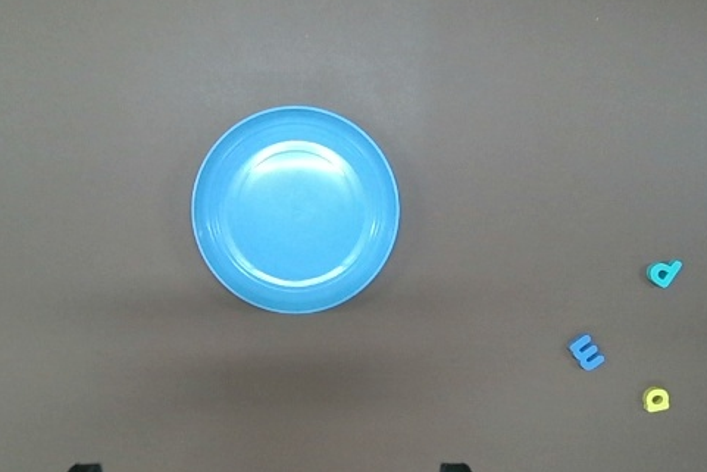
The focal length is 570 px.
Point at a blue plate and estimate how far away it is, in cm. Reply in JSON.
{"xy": [296, 194], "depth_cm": 55.8}
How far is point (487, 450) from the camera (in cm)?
60.7
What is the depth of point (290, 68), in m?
0.547
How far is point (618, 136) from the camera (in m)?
0.565
